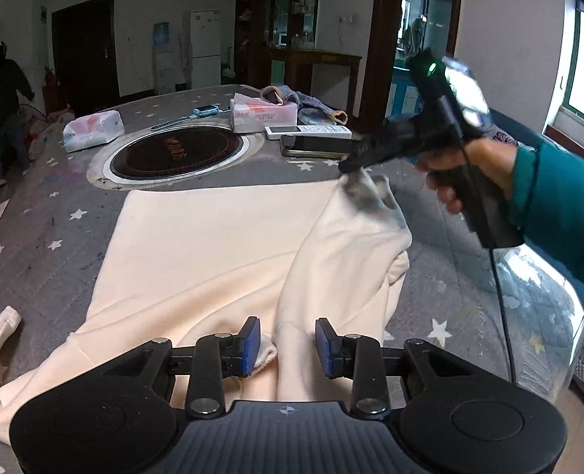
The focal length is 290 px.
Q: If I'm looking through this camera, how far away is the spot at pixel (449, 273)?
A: About 0.249 m.
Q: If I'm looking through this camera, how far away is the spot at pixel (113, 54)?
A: About 3.103 m.
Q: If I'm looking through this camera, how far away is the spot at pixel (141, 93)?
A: About 3.764 m.
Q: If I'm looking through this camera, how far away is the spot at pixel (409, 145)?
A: About 0.227 m.
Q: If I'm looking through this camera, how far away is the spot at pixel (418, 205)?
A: About 0.344 m.
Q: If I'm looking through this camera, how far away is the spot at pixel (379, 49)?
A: About 2.089 m.
